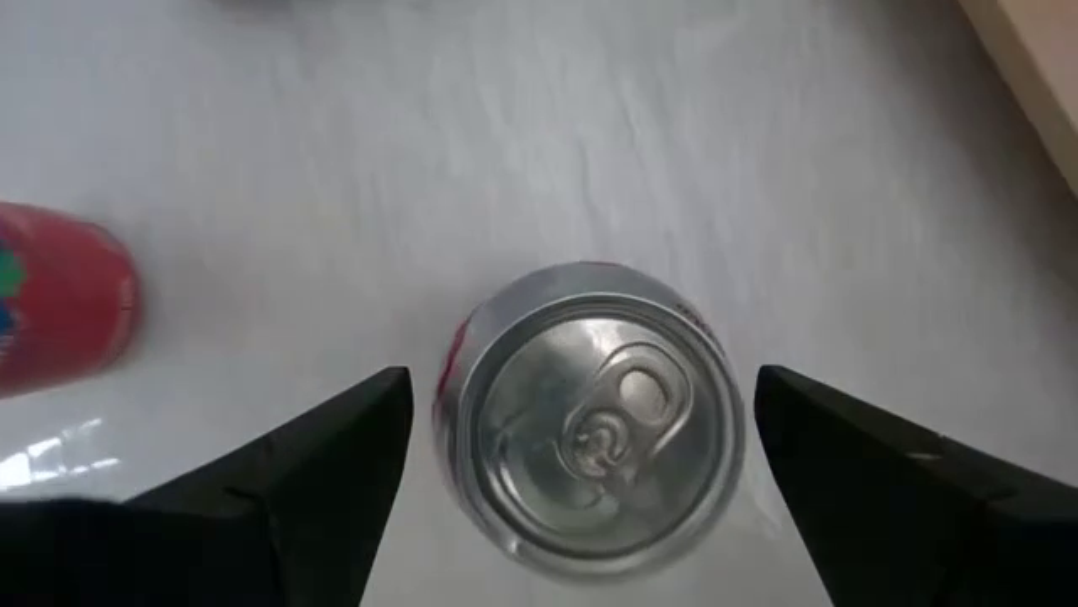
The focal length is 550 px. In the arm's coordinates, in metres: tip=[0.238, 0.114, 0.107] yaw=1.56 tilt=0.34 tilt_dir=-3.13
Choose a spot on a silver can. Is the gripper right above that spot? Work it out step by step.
Silver can: at (590, 415)
Going straight down, the gripper lands at: (587, 397)
Gap right in the image ≈ 0.000 m
Gap up in the image ≈ -0.002 m
Image right, in the arm's axes = (cos(yaw), sin(yaw)) = (cos(1.56), sin(1.56)) = (0.011, 1.000)
Image up, in the arm's axes = (-sin(yaw), cos(yaw)) = (-1.000, 0.011)
Move = gap right × image right + gap up × image up = 0.000 × (0.011, 1.000) + (-0.002) × (-1.000, 0.011) = (0.002, 0.000) m
Target = tip + move = (0.238, 0.114) + (0.002, 0.000) = (0.240, 0.114) m
Distance to move = √(0.002² + 0.000²) = 0.002 m
Lined up (within 0.02 m)? 0.002 < 0.02, so yes
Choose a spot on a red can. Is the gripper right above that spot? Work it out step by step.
Red can: at (69, 284)
Going straight down, the gripper lands at: (587, 397)
Gap right in the image ≈ -0.160 m
Gap up in the image ≈ 0.023 m
Image right, in the arm's axes = (cos(yaw), sin(yaw)) = (cos(1.56), sin(1.56)) = (0.011, 1.000)
Image up, in the arm's axes = (-sin(yaw), cos(yaw)) = (-1.000, 0.011)
Move = gap right × image right + gap up × image up = -0.160 × (0.011, 1.000) + 0.023 × (-1.000, 0.011) = (-0.025, -0.160) m
Target = tip + move = (0.238, 0.114) + (-0.025, -0.160) = (0.213, -0.046) m
Distance to move = √((-0.025)² + (-0.160)²) = 0.162 m
Lined up (within 0.02 m)? 0.162 ≥ 0.02, so no
